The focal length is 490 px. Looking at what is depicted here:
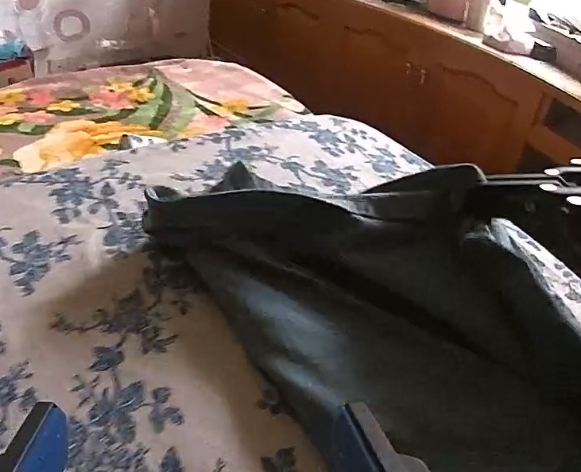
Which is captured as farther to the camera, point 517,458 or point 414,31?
point 414,31

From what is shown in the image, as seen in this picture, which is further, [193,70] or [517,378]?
[193,70]

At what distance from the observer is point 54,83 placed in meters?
1.170

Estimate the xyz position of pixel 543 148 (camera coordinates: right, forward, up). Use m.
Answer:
(0.700, 1.215, 0.252)

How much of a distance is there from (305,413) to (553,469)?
4.98 inches

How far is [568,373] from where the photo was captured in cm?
21.8

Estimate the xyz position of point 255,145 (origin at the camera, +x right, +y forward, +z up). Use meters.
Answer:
(-0.027, 0.402, 0.075)

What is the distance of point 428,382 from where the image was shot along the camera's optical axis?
0.741 ft

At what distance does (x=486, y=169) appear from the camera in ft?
4.505

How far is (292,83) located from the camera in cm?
187.0

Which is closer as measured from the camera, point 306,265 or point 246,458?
point 246,458

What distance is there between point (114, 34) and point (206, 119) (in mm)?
1088

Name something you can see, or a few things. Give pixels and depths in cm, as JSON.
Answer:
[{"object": "wooden cabinet", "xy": [411, 60], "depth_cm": 145.8}, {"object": "bright floral blanket", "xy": [21, 140], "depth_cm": 89.2}, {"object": "blue-flowered bedspread", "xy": [21, 315], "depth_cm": 22.2}]

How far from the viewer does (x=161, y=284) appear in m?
0.260

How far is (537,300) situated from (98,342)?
0.713ft

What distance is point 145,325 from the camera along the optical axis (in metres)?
0.235

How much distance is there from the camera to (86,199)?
1.013 feet

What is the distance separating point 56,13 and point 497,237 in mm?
1949
